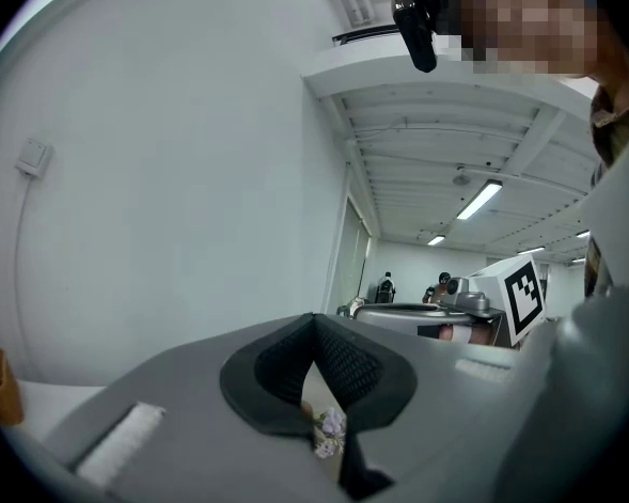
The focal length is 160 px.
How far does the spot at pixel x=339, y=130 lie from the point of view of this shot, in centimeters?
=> 127.4 cm.
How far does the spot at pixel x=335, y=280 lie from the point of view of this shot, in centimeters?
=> 265.9 cm.
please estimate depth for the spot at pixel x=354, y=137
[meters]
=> 1.472 m.
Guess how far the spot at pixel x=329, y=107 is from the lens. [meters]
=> 1.027 m.
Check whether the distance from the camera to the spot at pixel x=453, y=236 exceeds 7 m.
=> No.
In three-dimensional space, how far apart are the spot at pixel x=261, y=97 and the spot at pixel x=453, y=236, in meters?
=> 5.164 m.
